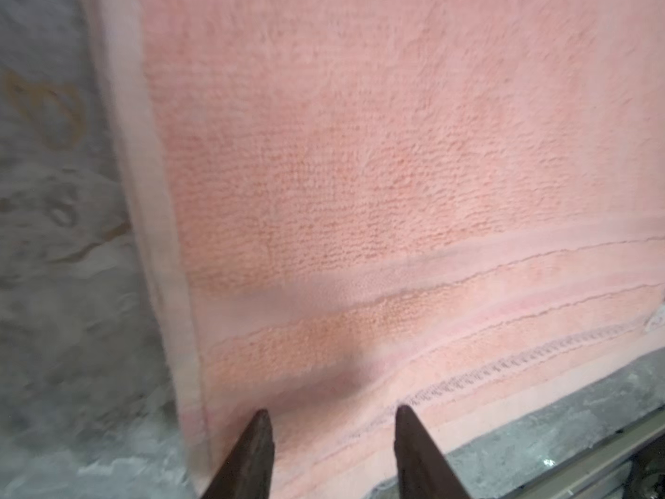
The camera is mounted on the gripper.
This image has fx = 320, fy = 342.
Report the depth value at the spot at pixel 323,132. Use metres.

0.086 m

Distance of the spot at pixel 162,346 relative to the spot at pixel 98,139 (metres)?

0.056 m

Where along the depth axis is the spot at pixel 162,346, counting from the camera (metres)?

0.095 m

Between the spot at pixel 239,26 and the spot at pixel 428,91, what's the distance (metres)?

0.053 m

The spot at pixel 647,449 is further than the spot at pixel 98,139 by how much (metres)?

0.208 m

